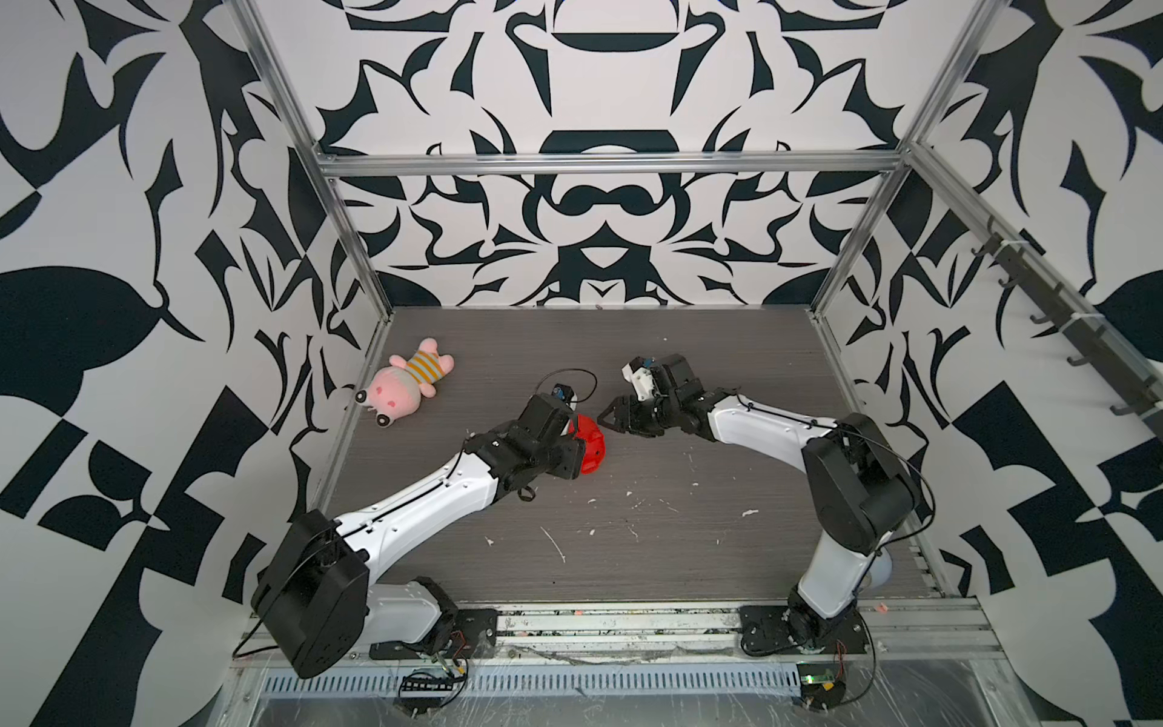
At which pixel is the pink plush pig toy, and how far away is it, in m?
(398, 389), 0.977 m
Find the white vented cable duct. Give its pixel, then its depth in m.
(486, 680), 0.716 m
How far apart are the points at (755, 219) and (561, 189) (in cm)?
46.0
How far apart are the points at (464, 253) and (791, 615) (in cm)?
99.2
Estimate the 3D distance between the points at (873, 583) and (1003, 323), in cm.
46.8
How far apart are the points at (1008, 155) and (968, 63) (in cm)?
20.2
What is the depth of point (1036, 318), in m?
0.63
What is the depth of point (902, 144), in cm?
92.7
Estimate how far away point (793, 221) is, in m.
1.08
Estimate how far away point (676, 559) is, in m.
0.83
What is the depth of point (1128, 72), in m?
0.57
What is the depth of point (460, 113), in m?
0.88
